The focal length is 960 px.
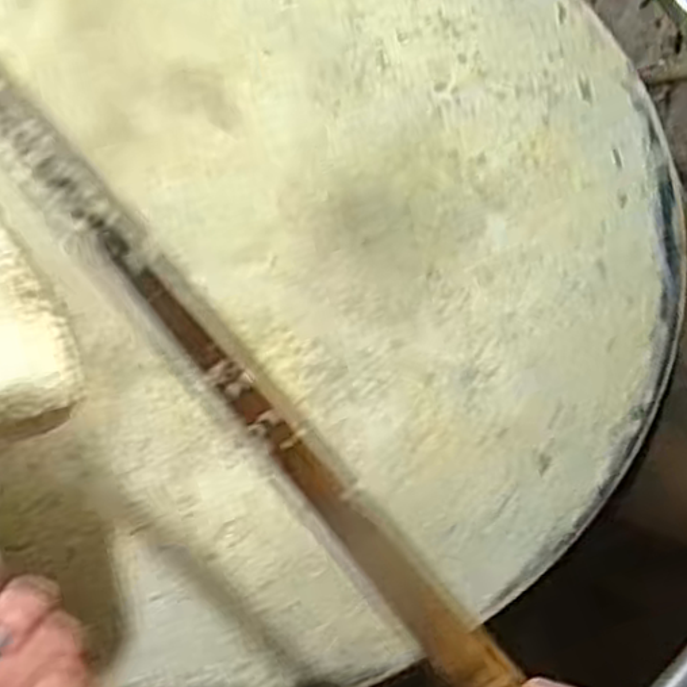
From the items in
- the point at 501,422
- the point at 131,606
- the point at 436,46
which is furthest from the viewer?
the point at 436,46

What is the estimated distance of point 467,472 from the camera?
1.765ft

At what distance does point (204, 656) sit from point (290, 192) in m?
0.29

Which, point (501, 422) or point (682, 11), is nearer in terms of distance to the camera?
point (501, 422)

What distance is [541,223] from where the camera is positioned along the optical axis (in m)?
0.62

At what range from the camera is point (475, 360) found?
22.42 inches

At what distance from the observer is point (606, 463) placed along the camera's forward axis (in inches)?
21.31

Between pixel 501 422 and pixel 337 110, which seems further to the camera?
pixel 337 110

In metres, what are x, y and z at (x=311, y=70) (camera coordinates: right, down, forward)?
(-0.021, -0.182, 0.662)

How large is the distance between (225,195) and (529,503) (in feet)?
0.88

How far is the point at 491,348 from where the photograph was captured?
57.3cm

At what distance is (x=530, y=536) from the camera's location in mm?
522

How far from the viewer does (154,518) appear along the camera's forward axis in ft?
1.70

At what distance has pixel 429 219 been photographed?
61.1 centimetres

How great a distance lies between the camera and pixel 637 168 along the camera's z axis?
636 mm

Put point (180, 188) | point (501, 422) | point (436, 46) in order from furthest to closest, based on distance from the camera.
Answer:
point (436, 46), point (180, 188), point (501, 422)

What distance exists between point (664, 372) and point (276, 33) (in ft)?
1.13

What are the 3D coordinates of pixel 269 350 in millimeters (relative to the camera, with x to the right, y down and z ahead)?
(-42, 5, 561)

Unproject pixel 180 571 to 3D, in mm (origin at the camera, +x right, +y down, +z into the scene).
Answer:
(-86, 121, 507)

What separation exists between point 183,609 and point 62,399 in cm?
14.8

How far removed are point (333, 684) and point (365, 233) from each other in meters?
0.27

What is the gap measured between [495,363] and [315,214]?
14.7cm

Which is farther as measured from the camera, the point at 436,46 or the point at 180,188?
the point at 436,46
